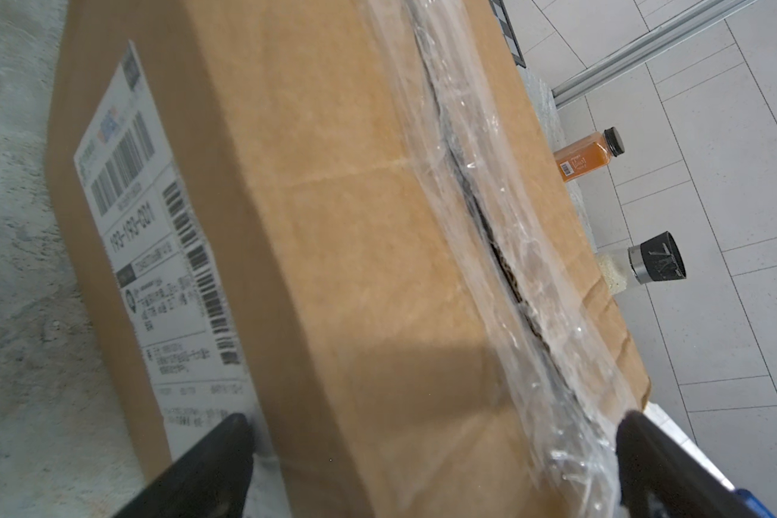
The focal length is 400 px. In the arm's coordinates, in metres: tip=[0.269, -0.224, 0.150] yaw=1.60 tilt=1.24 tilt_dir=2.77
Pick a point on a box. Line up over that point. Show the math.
Box: at (228, 169)
Spot straight below the gripper: (430, 435)
Gap right in the picture ≈ -0.060 m
Gap up in the picture ≈ 0.037 m
Picture right, in the arm's axes = (cos(yaw), sin(yaw)) = (cos(1.60), sin(1.60)) = (-0.029, 1.000)
Picture up, in the arm's axes = (-sin(yaw), cos(yaw)) = (-1.000, -0.029)
Move = gap right × picture right + gap up × picture up = -0.060 × (-0.029, 1.000) + 0.037 × (-1.000, -0.029) = (-0.035, -0.061) m
New position = tip + move = (0.269, -0.224) + (-0.035, -0.061) = (0.234, -0.285) m
Length of the move = √((-0.035)² + (-0.061)²) = 0.070 m
Lined up to begin with (within 0.02 m)? 0.070 ≥ 0.02, so no
